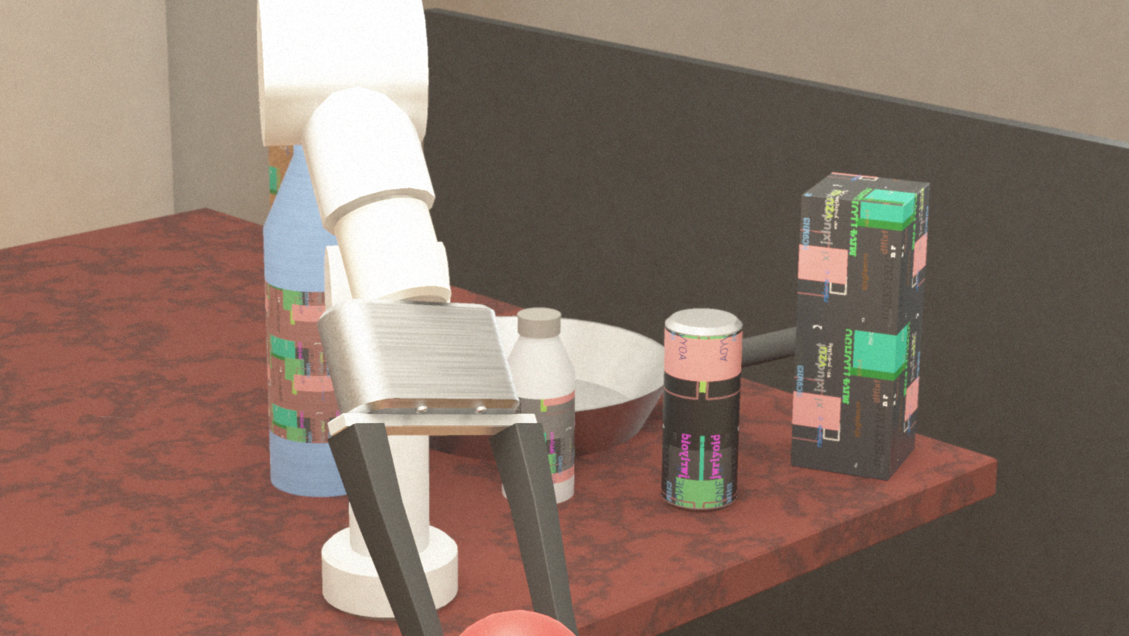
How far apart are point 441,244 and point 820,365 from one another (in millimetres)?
371

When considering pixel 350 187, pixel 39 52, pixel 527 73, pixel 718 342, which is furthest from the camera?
pixel 39 52

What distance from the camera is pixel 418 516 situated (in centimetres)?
143.2

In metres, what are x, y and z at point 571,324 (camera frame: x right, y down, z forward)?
(0.006, 0.005, 1.877)

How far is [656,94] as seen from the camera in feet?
7.607

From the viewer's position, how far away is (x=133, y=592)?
146.4 centimetres

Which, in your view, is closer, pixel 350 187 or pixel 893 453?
pixel 350 187

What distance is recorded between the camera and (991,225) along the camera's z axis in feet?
6.724

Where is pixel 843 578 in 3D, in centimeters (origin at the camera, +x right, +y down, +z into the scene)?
(27.3, 25.5, 226.5)

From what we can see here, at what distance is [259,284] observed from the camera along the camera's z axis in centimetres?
212.6

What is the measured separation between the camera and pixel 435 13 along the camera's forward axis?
2.540 meters

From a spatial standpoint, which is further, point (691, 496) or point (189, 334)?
point (189, 334)

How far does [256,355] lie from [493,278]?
66.0 centimetres

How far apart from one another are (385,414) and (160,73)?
4784 millimetres

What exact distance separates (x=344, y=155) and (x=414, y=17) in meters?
0.070

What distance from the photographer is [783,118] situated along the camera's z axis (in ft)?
7.224

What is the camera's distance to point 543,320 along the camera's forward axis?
158.5cm
